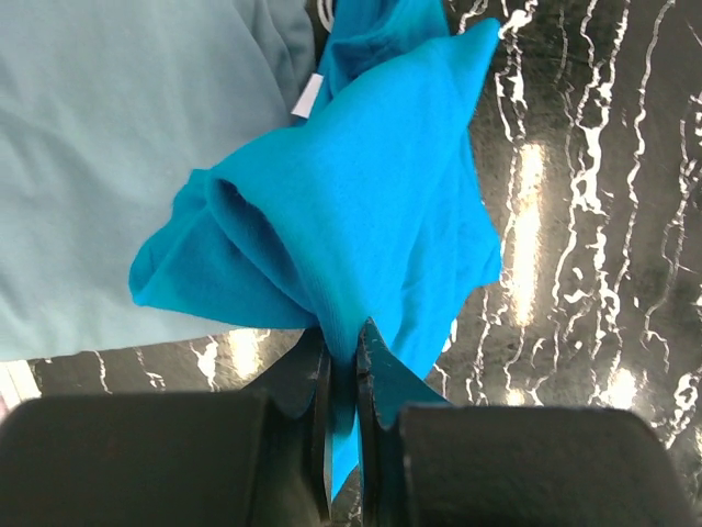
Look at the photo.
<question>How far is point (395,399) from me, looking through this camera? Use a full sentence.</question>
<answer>In this image, the depth of point (395,399) is roughly 78 millimetres.</answer>
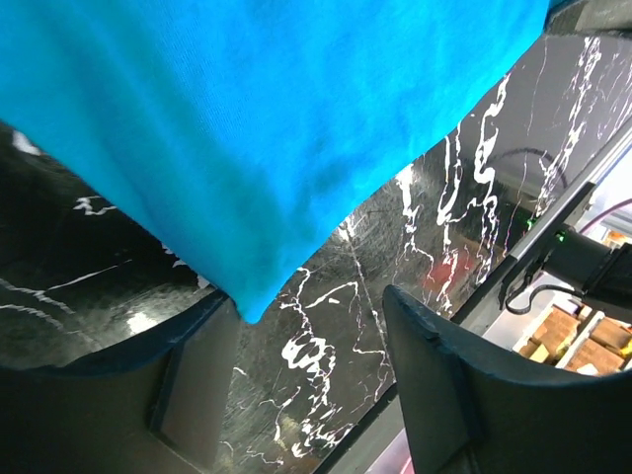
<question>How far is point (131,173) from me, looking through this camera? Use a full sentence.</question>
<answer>In this image, the depth of point (131,173) is roughly 97 millimetres.</answer>
